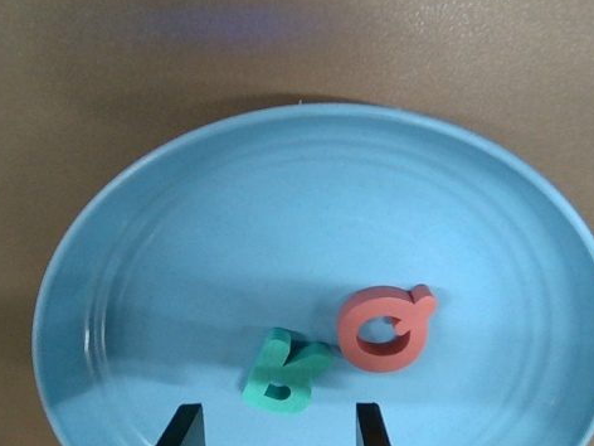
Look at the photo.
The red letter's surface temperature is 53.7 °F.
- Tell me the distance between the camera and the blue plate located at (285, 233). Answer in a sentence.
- The camera sees the blue plate located at (285, 233) at a depth of 0.164m.
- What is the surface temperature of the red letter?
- 53.7 °F
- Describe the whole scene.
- A light blue oval dish sits on a brownish surface. A red letter shaped like a Q and a green letter shaped like an R lie in it, close to each other. Two dark gripper tips poke in from the bottom edge.
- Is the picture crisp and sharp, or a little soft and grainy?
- A little soft and grainy
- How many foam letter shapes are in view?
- Two
